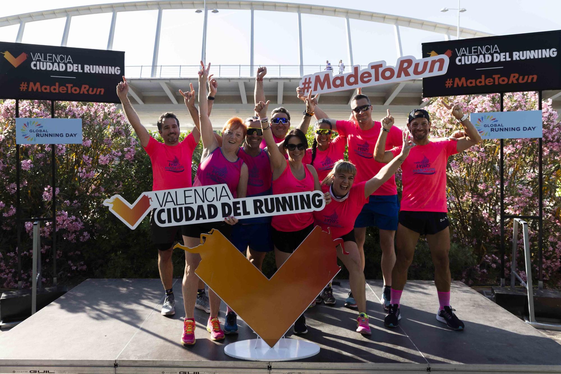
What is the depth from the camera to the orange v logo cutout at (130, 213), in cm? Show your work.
Edge pixels: (105, 199), (136, 227)
Real span parallel to the image plane ≈ 30.1 cm
Apparent span = √((136 − 105)² + (227 − 199)²) = 42 px
Focal length ≈ 420 px
Distance = focal length × real span ÷ apparent span = 420 × 30.1 ÷ 42 = 301.0 cm
